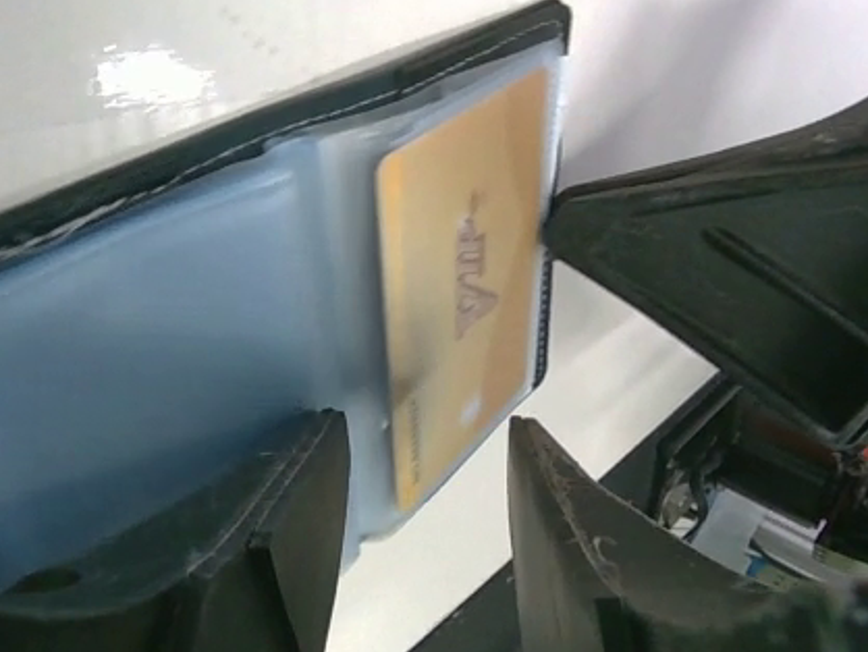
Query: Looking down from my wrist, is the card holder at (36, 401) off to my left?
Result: Yes.
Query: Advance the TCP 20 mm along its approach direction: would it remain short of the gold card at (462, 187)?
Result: Yes.
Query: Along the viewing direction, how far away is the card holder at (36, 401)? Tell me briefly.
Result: Around 103 mm.
